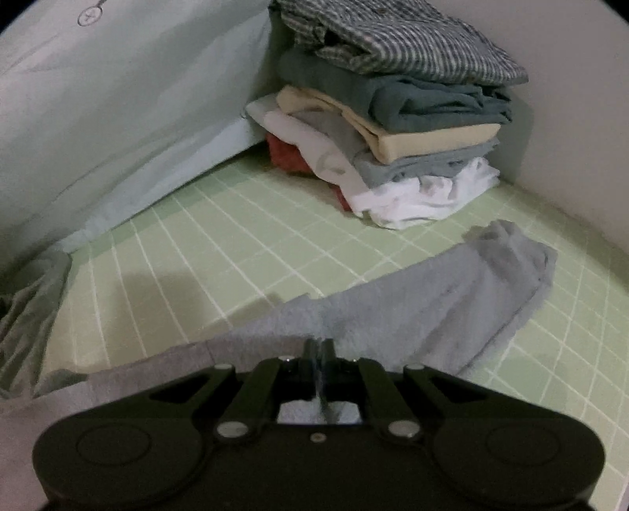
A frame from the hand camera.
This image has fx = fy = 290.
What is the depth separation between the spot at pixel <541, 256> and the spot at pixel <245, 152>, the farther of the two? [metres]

0.245

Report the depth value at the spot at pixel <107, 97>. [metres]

0.218

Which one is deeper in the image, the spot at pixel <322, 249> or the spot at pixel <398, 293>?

spot at pixel <322, 249>

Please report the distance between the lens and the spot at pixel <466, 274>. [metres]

0.250

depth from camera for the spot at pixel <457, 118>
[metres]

0.248

